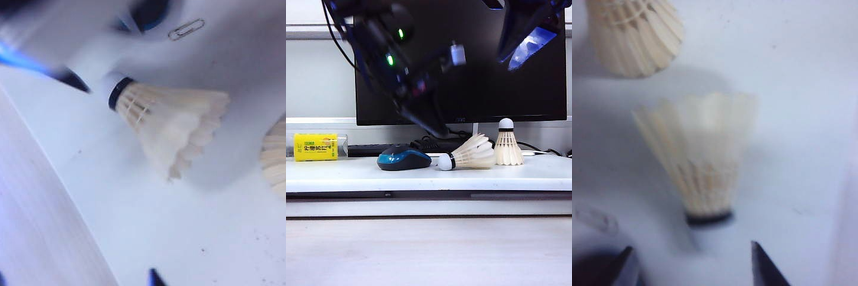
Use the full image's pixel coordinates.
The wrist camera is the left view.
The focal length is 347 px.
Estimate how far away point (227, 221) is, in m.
0.245
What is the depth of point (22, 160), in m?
0.325
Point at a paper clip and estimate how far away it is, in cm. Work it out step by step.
Position in the image: (187, 29)
Endpoints: (168, 38), (203, 20)
Span in the image = √((203 − 168)² + (38 − 20)²) = 39 px
True span ≈ 3.0 cm
Distance = focal length × true span ÷ span in the image = 347 × 3.0 ÷ 39 = 26.7 cm
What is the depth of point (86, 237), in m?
0.310
